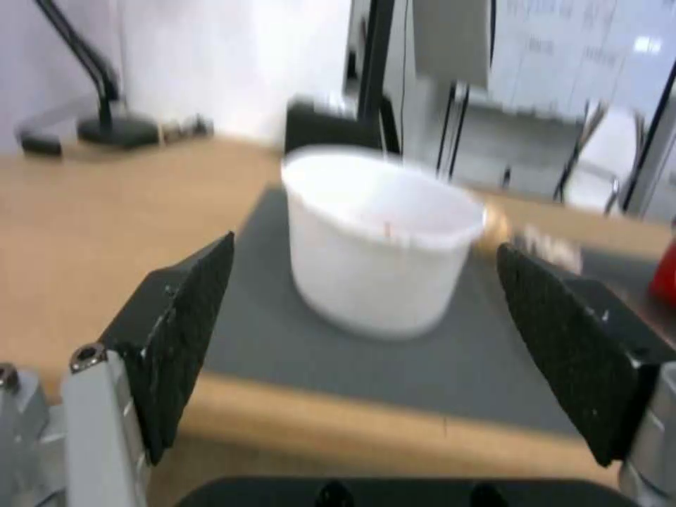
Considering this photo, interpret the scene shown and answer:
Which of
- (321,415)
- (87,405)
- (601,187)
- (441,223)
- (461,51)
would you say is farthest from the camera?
(601,187)

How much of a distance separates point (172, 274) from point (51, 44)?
98.1 cm

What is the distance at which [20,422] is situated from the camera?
7.0 cm

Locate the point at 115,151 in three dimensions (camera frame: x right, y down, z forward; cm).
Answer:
(-42.1, -14.6, 64.4)

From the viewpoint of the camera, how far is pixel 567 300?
91 millimetres

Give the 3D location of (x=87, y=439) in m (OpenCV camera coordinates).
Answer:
(-0.045, 0.025, 0.061)

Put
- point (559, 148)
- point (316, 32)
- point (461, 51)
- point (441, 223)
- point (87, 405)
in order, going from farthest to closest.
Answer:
point (559, 148) → point (461, 51) → point (316, 32) → point (441, 223) → point (87, 405)

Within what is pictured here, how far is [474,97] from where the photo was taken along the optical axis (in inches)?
106.87

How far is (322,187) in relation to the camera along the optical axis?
0.462 metres

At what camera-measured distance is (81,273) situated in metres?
0.363

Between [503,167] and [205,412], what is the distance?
331.2 centimetres

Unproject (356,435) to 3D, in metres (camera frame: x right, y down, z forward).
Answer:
(0.016, 0.111, 0.278)

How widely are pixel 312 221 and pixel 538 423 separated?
243 mm

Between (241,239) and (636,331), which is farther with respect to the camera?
(241,239)

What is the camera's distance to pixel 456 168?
3104 millimetres

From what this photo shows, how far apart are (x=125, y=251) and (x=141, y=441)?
39.1 cm

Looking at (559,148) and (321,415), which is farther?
(559,148)

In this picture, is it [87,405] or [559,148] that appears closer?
[87,405]

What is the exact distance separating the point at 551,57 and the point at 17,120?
314.2 cm

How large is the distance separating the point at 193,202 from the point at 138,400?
0.502 metres

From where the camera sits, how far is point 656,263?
64.9 cm

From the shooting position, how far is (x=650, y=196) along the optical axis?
2832 mm

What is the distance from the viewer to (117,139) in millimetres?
648
